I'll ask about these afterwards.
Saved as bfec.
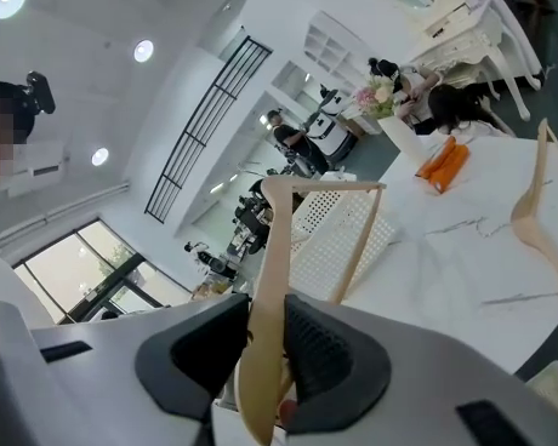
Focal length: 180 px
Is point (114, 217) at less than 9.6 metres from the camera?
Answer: Yes.
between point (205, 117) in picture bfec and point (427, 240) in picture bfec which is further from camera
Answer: Point (205, 117) in picture bfec.
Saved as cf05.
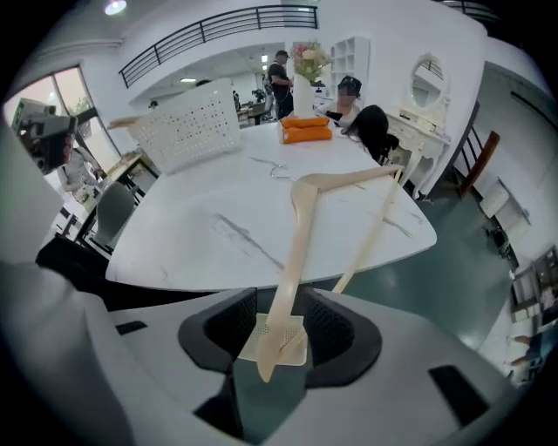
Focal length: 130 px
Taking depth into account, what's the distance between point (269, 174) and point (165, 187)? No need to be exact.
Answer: 0.3 metres.
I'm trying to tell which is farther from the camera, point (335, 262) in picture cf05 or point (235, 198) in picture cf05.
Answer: Point (235, 198) in picture cf05.
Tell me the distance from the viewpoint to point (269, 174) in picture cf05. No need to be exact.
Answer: 0.3 metres.
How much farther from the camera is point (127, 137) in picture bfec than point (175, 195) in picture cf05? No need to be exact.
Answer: 3.6 metres.
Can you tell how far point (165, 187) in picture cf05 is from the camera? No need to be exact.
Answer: 0.3 metres.
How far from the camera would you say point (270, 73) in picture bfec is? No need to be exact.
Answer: 3.6 metres.
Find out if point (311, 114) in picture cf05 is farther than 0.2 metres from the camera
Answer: Yes.
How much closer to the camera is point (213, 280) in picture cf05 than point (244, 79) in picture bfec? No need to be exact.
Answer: 3.6 metres.
